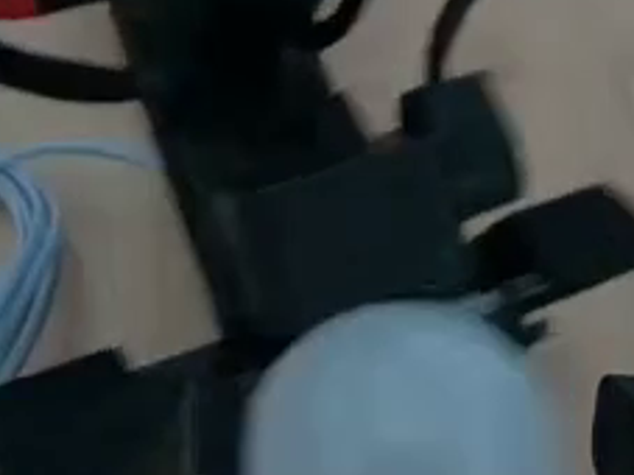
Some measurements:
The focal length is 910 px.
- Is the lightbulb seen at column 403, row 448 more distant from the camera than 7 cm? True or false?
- true
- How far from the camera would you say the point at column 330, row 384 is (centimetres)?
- 17.1 cm
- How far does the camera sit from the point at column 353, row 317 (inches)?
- 7.1 in
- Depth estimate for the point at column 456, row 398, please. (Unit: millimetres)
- 167 mm
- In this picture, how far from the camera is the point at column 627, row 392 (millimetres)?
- 99 mm
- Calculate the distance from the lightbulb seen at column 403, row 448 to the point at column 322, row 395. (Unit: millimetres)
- 18 mm
